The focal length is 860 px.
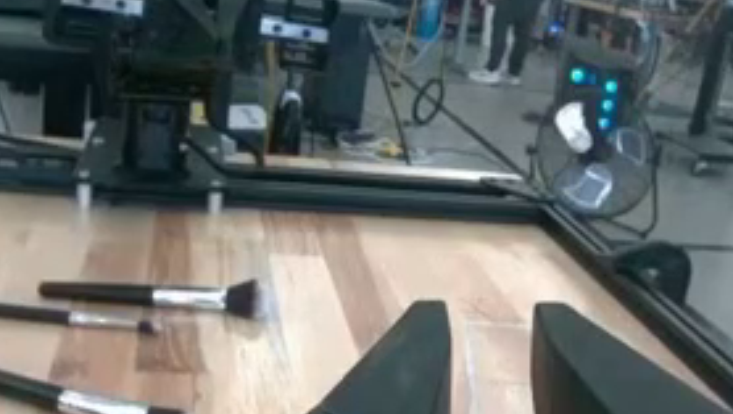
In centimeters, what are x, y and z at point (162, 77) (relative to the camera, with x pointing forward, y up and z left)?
(71.9, 10.7, 16.9)

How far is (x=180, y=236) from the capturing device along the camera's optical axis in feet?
2.219

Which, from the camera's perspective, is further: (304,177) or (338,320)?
(304,177)

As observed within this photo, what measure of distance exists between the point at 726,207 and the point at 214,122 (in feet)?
12.277

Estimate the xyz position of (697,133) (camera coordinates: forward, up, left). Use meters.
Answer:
(4.726, 0.415, -1.864)

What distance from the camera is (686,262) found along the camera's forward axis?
0.699m

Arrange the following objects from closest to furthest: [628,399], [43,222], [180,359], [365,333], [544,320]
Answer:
1. [628,399]
2. [544,320]
3. [180,359]
4. [365,333]
5. [43,222]

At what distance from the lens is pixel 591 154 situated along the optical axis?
3.523 meters

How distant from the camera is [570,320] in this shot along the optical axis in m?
0.099

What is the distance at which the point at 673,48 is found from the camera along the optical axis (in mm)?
4830

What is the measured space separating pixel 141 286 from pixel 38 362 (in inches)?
4.40

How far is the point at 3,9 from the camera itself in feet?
3.823

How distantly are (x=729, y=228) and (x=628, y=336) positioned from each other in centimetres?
340.2

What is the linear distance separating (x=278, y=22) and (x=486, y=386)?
27.3 cm

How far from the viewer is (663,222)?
11.882ft

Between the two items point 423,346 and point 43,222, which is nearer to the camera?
point 423,346

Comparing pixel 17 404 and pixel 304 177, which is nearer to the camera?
pixel 17 404

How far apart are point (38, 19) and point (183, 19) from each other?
72.9cm

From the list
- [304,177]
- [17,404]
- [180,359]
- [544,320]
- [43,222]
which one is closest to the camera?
[544,320]

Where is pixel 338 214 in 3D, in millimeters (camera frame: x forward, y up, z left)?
(772, -7, 24)

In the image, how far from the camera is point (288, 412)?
46.1cm

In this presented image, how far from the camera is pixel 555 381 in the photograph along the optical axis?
0.299 feet

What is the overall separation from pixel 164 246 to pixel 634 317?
35.7 cm
